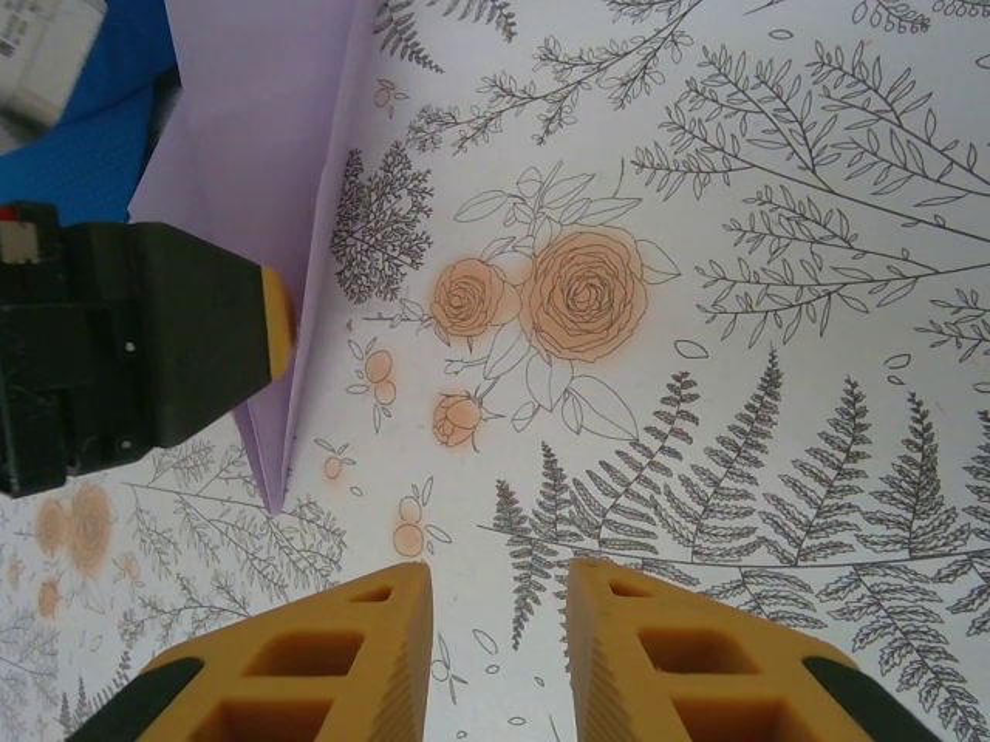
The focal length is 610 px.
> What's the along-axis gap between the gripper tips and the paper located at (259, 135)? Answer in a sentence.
For the fingertips to be even with the paper located at (259, 135), the arm must advance 20.5 centimeters.
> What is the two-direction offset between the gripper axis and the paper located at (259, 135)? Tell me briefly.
Move the gripper 10.1 centimeters left and 4.8 centimeters up.
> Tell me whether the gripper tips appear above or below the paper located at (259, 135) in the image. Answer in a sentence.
In the image, the gripper tips are below the paper located at (259, 135).
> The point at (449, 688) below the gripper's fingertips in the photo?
Yes.
